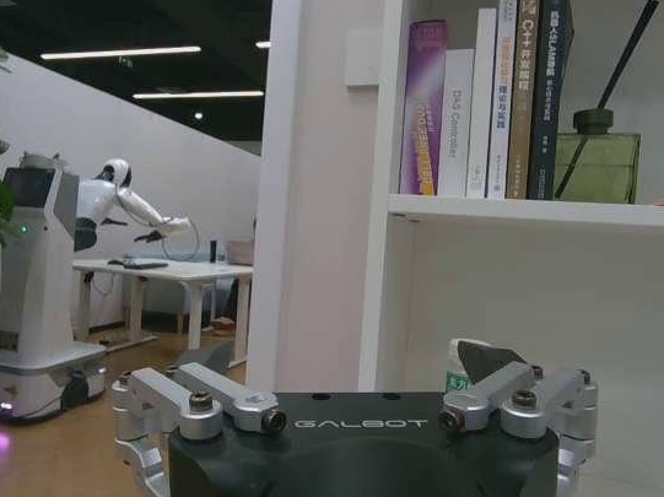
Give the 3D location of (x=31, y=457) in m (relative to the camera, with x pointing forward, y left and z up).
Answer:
(2.056, 1.299, -0.902)

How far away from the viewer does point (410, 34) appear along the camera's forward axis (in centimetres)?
54.9

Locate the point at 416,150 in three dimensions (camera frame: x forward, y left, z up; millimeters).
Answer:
(548, -96, 111)

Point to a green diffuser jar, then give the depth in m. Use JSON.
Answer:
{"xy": [598, 158], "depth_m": 0.544}

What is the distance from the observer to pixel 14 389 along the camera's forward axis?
2.275 meters

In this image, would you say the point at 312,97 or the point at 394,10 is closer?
the point at 394,10

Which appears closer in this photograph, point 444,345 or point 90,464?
point 444,345

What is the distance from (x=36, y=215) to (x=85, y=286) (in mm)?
1198

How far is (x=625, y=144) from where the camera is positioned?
535 millimetres

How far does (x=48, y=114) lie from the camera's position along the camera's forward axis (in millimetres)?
3786

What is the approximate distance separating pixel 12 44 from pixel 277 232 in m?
7.597

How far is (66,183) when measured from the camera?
240.7cm

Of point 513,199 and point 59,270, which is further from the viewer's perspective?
point 59,270

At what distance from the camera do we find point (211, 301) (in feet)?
14.827

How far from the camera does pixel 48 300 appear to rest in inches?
93.71

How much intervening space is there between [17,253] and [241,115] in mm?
4808

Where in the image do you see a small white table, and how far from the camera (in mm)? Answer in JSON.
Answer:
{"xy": [167, 271], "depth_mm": 3206}

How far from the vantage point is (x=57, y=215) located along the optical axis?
237.4cm

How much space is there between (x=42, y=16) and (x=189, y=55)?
1836mm
